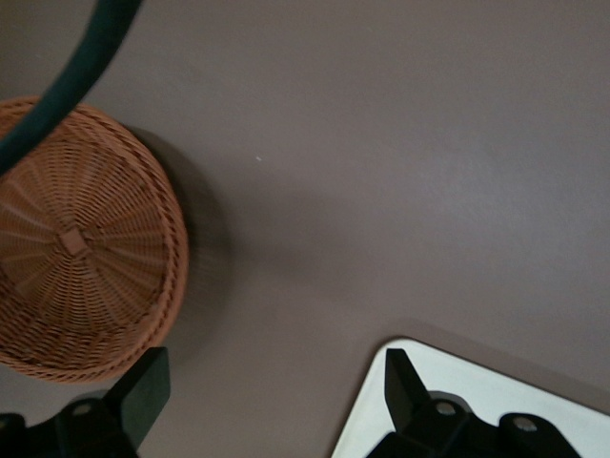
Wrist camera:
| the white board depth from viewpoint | 386 mm |
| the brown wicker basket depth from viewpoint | 403 mm |
